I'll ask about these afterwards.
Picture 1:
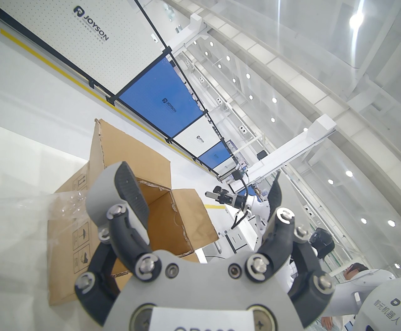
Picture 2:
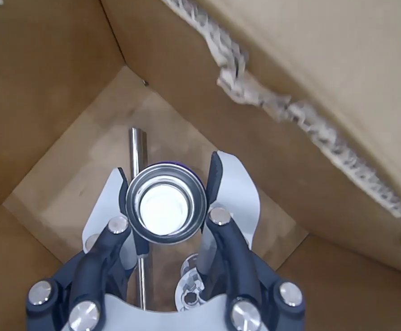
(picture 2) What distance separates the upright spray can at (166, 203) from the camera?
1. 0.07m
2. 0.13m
2. 0.13m
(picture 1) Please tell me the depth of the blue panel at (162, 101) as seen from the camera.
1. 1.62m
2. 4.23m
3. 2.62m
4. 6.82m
3. 2.62m
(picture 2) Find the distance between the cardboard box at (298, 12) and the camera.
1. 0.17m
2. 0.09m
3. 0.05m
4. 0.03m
2. 0.09m
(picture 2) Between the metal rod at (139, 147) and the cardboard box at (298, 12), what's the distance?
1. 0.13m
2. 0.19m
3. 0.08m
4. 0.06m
2. 0.19m
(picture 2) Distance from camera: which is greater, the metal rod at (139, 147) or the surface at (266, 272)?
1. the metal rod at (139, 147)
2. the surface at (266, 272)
1. the metal rod at (139, 147)
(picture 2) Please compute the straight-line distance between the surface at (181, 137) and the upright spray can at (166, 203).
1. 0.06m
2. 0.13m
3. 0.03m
2. 0.13m
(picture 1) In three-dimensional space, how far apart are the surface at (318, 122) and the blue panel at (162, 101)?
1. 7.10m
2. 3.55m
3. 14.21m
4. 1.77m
1. 7.10m
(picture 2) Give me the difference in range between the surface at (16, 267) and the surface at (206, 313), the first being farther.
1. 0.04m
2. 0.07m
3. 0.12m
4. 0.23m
3. 0.12m
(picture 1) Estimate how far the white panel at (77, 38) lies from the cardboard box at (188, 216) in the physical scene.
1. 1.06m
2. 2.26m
2. 2.26m
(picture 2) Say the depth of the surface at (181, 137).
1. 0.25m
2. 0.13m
1. 0.25m
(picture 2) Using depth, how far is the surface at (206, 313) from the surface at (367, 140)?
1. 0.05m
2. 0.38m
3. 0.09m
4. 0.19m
3. 0.09m
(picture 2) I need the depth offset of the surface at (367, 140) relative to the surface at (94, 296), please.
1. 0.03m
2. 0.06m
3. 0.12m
1. 0.03m
